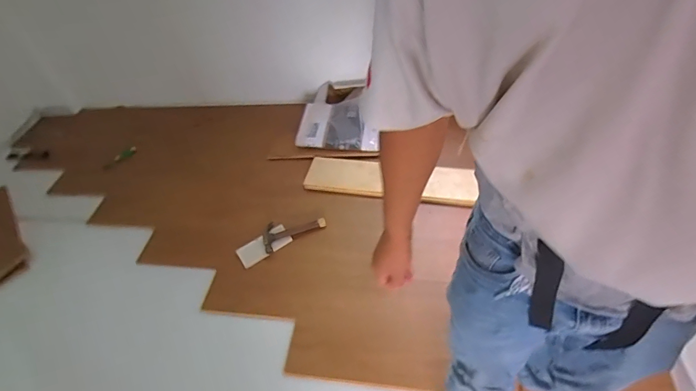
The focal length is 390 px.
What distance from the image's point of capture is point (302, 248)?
65.85 inches

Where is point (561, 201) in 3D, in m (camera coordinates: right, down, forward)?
(0.173, 0.005, 0.318)

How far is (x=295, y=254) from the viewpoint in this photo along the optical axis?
165.8 cm

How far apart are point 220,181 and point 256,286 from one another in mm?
654

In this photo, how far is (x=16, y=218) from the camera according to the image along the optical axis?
1.88 m

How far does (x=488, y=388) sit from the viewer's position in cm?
76.7

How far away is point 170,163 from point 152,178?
0.12 m

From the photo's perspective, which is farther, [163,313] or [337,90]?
[337,90]

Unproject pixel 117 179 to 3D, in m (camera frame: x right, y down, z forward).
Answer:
(-1.216, -0.085, 2.075)

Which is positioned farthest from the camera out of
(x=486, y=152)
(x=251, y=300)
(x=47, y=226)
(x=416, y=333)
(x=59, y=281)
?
(x=47, y=226)

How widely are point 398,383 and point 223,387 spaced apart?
2.113 feet

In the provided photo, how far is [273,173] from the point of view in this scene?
6.636ft

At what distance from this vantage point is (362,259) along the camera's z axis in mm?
1631

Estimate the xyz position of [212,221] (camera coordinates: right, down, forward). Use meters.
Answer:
(-0.651, 0.128, 1.893)

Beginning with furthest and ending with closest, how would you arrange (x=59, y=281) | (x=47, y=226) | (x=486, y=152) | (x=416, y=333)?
(x=47, y=226), (x=59, y=281), (x=416, y=333), (x=486, y=152)

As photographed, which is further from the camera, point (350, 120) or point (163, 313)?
point (350, 120)

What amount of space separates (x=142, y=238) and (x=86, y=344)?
0.48m

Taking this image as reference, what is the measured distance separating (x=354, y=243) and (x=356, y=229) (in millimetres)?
66

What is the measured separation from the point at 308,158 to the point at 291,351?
991 mm

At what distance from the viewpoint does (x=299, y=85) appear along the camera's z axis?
7.469ft

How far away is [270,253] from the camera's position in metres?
1.66

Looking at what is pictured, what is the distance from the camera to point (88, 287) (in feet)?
5.57

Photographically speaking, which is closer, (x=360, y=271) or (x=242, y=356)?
(x=242, y=356)
